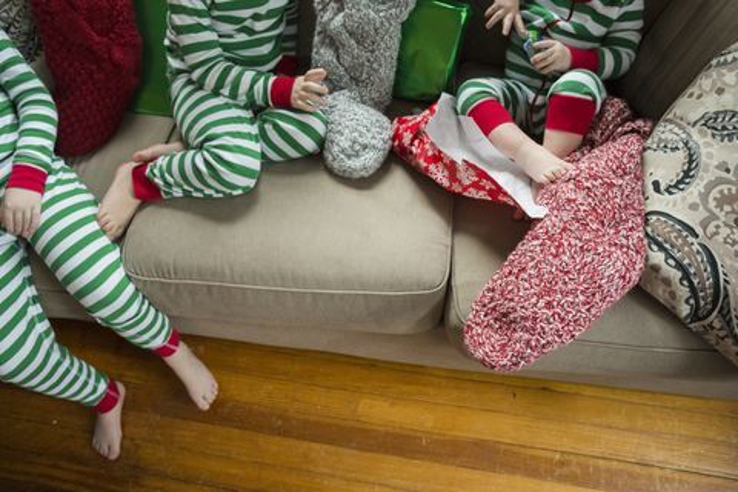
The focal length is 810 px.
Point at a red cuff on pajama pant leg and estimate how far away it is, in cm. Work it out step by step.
Pixel: (571, 114)
Edge pixels: (548, 113), (594, 116)
Size in the image = sqrt((594 - 548)^2 + (116 - 113)^2) = 46 px
Actual size: about 8.7 cm
Depth = focal length * actual size / size in the image = 810 * 8.7 / 46 = 153.2 cm
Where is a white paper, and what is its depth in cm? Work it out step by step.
Pixel: (480, 154)
Edge pixels: (435, 113), (545, 214)
Size in the image = sqrt((545 - 435)^2 + (214 - 113)^2) = 149 px
Actual size: about 28.8 cm
Depth = focal length * actual size / size in the image = 810 * 28.8 / 149 = 156.6 cm
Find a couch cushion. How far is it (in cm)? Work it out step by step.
Pixel: (300, 252)
Edge pixels: (125, 255), (448, 246)
Size in the image = sqrt((448 - 125)^2 + (255 - 246)^2) = 323 px
Actual size: about 60.6 cm
Depth = focal length * actual size / size in the image = 810 * 60.6 / 323 = 152.0 cm
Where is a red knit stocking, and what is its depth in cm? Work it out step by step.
Pixel: (569, 251)
Edge pixels: (498, 368), (646, 122)
Size in the image = sqrt((646 - 498)^2 + (368 - 122)^2) = 287 px
Actual size: about 49.4 cm
Depth = focal length * actual size / size in the image = 810 * 49.4 / 287 = 139.4 cm
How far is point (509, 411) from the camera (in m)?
1.75
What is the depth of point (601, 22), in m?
1.59
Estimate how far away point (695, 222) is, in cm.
137.3
